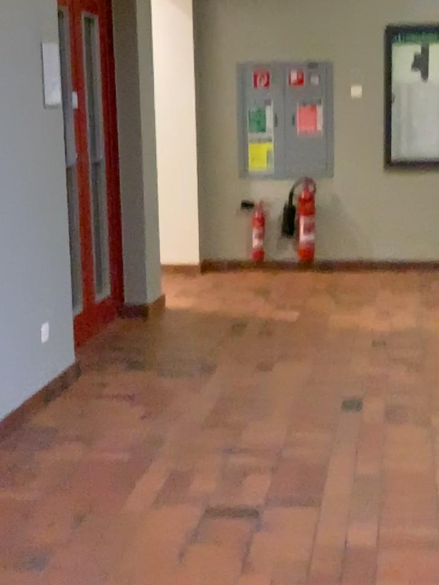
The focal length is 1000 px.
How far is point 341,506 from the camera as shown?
143 inches

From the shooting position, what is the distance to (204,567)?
3.18m

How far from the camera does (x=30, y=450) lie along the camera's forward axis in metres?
4.27

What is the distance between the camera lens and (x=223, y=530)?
345 cm

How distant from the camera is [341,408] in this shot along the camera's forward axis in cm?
479

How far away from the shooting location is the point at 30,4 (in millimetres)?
4570
